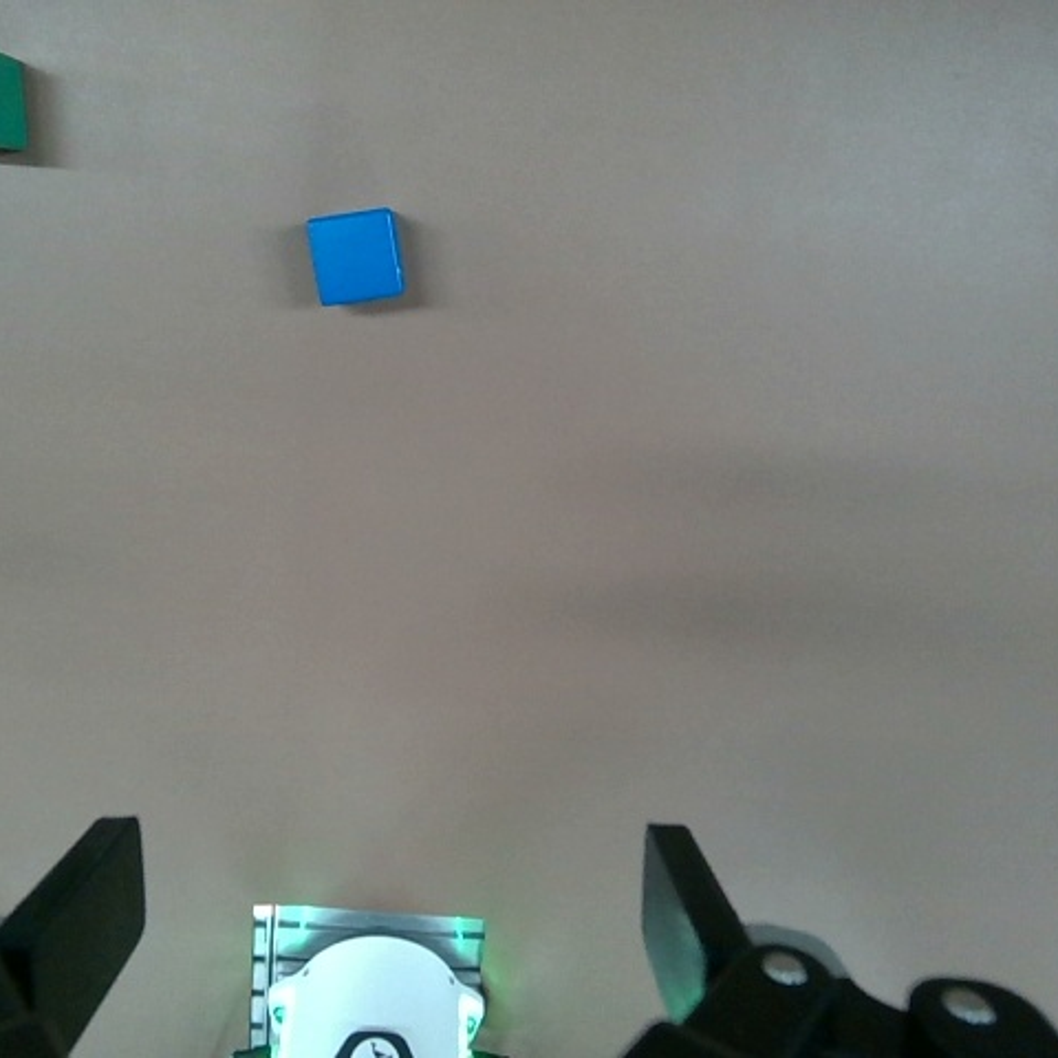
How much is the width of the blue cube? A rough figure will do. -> 53mm.
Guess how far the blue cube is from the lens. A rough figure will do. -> 498mm.
